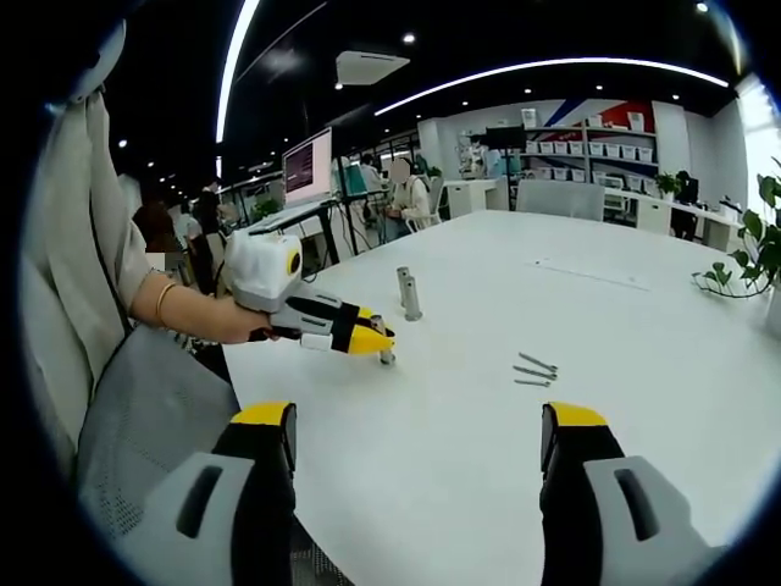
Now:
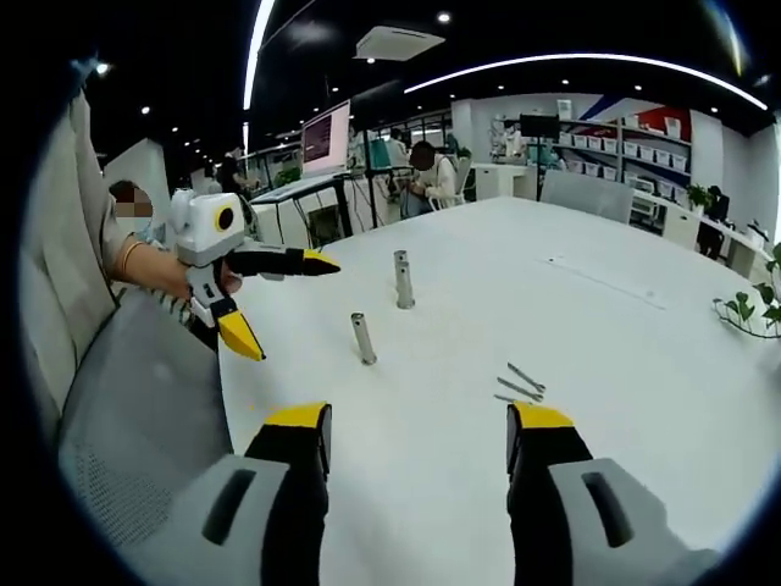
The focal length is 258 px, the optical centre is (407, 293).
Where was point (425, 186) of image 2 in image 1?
[400, 208]
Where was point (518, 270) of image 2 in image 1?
[508, 275]
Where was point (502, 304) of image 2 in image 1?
[501, 306]
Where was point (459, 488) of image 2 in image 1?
[504, 464]
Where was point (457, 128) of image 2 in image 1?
[424, 148]
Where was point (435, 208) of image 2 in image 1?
[412, 229]
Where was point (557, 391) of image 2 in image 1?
[566, 369]
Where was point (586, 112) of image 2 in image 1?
[550, 119]
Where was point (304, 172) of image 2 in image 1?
[287, 202]
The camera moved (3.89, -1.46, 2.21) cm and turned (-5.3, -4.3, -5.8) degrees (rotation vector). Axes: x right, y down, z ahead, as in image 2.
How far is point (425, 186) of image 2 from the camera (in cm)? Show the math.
Same point in image 1: (400, 208)
Lens distortion: too large to triangulate
Depth: about 227.0 cm
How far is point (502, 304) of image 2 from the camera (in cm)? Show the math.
Same point in image 1: (501, 306)
Lens distortion: small
With the camera's turn undone = (501, 306) rotated by (5.3, 4.3, 5.8) degrees = (523, 293)
Shift in x = 523 - 502 = 21 px
Pixels from centre = 523 - 407 = 116 px
Depth = (focal length * move right - pixels from centre * move ahead) / shift = (258 * 3.89 - 116 * 2.21) / 21 = (1003.62 - 256.36) / 21 = 747.26 / 21 = 35.6 cm
